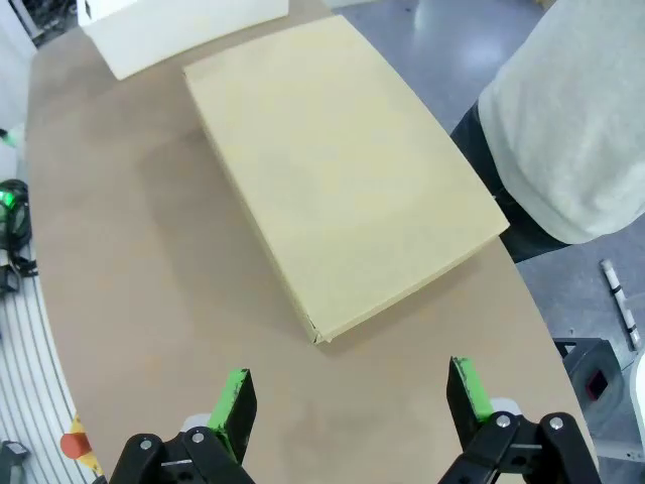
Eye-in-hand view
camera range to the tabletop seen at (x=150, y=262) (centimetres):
41.7
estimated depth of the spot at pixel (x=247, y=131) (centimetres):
32.9
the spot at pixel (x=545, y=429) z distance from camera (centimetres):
7.9
